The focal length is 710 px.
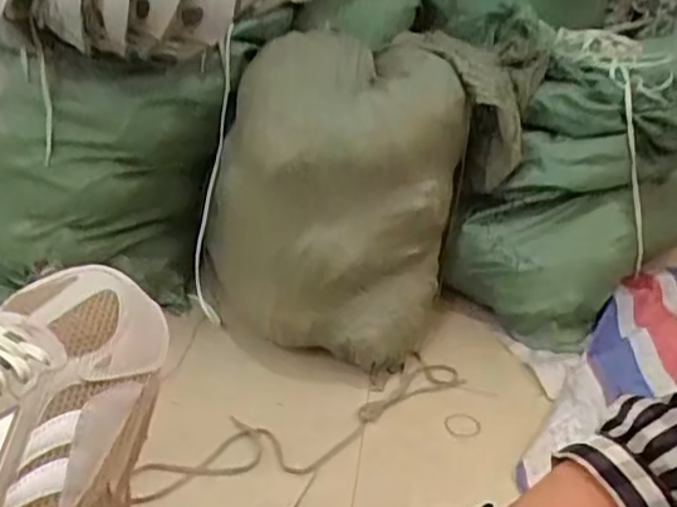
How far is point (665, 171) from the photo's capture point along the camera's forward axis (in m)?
1.175

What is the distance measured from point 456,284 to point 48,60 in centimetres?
78.0

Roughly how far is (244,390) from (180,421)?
103 mm

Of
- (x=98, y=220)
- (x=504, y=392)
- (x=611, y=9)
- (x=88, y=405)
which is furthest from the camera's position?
(x=611, y=9)

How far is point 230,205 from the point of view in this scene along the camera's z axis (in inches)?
47.46

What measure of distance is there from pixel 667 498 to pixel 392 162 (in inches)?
32.72

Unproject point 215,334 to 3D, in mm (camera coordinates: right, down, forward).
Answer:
(-207, 136, 1200)

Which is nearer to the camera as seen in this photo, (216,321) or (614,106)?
(614,106)

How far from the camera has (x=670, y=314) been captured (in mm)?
1126

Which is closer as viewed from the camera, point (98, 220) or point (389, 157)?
point (389, 157)

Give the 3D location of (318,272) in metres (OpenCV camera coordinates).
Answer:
(-0.030, 0.029, 1.057)

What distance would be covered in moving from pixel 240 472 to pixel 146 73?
0.655 m

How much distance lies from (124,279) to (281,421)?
66.7 centimetres

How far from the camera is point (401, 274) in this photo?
3.439ft

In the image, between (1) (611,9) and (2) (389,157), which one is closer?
(2) (389,157)

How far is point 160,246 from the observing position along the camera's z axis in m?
1.260

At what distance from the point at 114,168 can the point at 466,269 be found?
0.596 metres

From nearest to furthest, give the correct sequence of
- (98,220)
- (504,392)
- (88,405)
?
(88,405)
(504,392)
(98,220)

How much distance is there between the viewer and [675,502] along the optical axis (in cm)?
27.8

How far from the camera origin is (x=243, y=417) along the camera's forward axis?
1.061 metres

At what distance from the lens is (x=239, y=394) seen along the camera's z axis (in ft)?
3.523

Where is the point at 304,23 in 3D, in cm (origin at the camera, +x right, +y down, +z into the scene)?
(-7.0, -47.6, 147.1)

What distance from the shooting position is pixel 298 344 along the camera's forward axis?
3.684 ft
